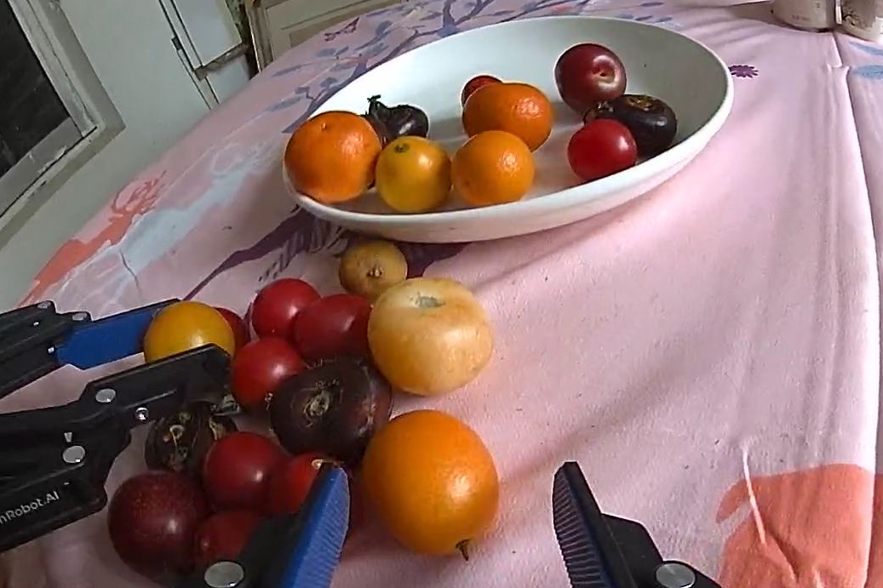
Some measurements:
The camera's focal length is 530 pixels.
Q1. Is the breadth of the orange smaller than 0.7 inches?
(1) Yes
(2) No
A1. 2

Q2. What's the depth of the orange in this frame?
(1) 3 inches
(2) 5 inches
A2. 2

Q3. Quick one: depth of the pink tablecloth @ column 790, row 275?
(1) 3 inches
(2) 7 inches
A3. 2

